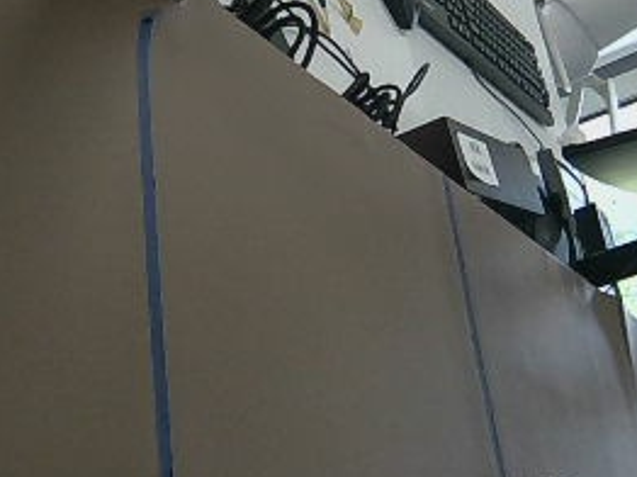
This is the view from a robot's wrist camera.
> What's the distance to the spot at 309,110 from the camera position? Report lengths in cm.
77.7 cm.
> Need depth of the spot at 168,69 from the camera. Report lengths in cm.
63.5 cm.
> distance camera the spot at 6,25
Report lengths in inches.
20.4 in.
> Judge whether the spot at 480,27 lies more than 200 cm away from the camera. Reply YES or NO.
NO.
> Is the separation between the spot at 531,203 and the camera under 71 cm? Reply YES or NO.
NO.
